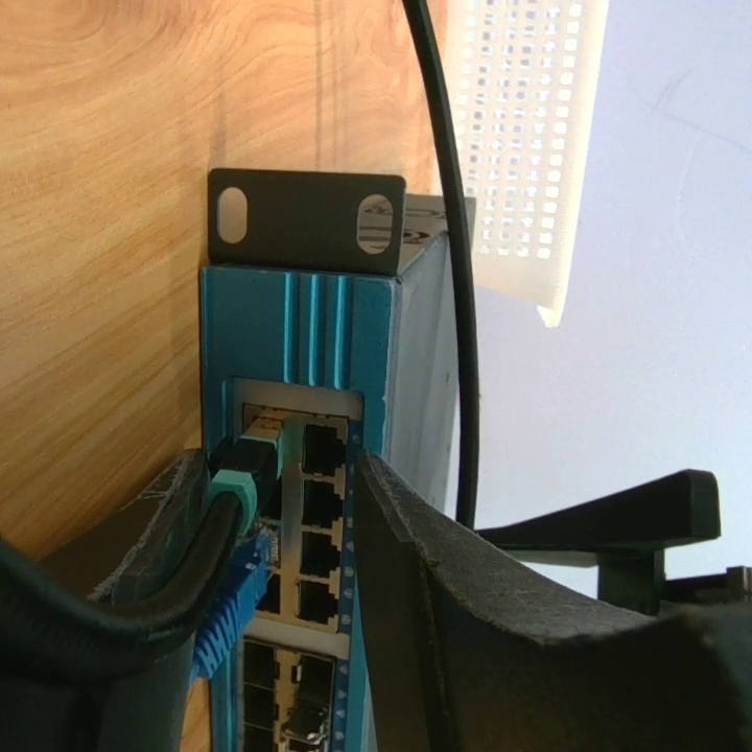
Which direction and how far sideways to align the fingertips with the green plug near <243, 467>, in m?
left by 0.008

How far off is the green plug near <243, 467> from whoever took this picture, in m?
0.138

